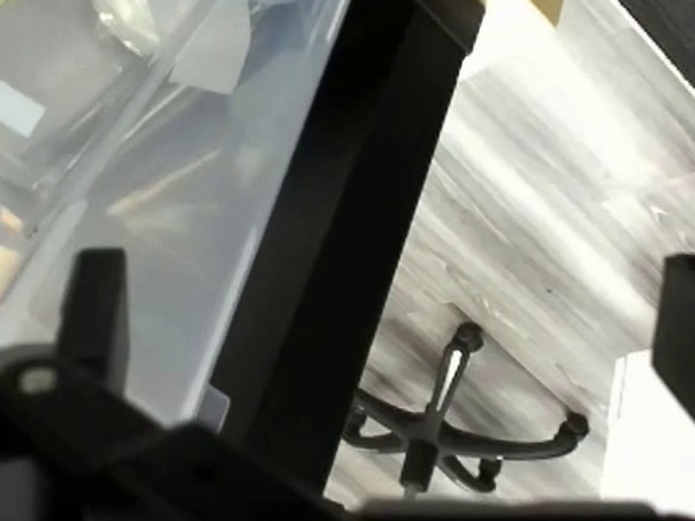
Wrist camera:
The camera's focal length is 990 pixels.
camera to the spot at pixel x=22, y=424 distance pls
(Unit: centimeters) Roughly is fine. 10 centimeters.
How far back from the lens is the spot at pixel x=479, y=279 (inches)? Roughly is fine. 86 inches.
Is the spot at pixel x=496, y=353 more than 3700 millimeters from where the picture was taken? No.
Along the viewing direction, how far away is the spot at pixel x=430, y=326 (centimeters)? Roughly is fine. 237 centimeters.
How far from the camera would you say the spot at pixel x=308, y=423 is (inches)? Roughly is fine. 14 inches.
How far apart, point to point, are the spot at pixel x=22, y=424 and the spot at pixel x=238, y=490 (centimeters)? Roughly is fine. 3 centimeters.
